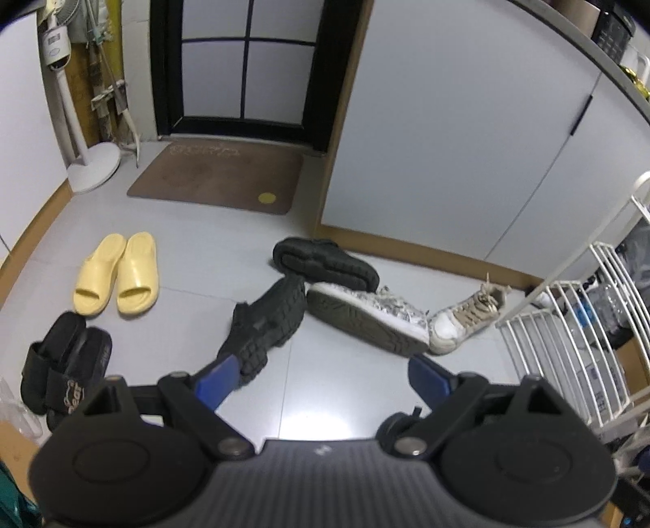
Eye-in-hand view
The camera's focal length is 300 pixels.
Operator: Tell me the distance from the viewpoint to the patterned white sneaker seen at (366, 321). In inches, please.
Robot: 24.5
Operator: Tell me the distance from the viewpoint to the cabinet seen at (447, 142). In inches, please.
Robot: 20.5
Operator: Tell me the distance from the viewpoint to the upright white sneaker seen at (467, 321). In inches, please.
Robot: 26.3
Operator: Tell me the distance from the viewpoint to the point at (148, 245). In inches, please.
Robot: 26.9
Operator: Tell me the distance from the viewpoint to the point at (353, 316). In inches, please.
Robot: 24.7
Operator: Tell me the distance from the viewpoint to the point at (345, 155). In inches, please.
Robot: 22.9
